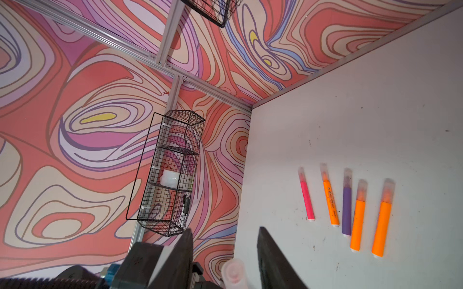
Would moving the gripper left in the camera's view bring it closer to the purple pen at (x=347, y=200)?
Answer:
no
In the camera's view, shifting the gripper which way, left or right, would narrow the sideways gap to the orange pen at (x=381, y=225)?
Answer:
right
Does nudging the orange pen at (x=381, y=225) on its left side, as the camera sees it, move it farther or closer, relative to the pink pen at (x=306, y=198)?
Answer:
farther
